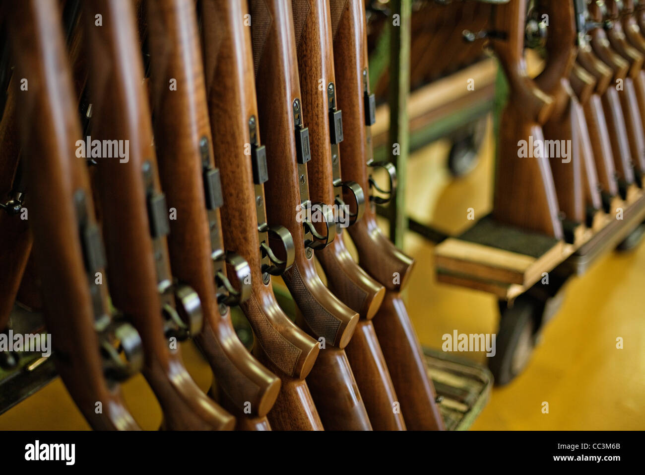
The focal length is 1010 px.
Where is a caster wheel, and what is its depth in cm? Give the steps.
Pixel: (515, 339)
Edge pixels: (500, 385), (529, 296)
Apparent span = √((529 - 500)² + (385 - 296)²) = 94 px
Actual span ≈ 20.4 cm
Depth = focal length × actual span / apparent span = 1010 × 20.4 / 94 = 219.2 cm
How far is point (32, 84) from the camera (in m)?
1.142
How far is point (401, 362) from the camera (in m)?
1.590
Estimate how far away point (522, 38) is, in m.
1.899
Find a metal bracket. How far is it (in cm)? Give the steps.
Pixel: (336, 163)
Edge pixels: (327, 86), (353, 223)
Apparent span = √((353 - 327)² + (223 - 86)²) = 139 px
Actual span ≈ 20.5 cm
Depth = focal length × actual span / apparent span = 1010 × 20.5 / 139 = 149.0 cm
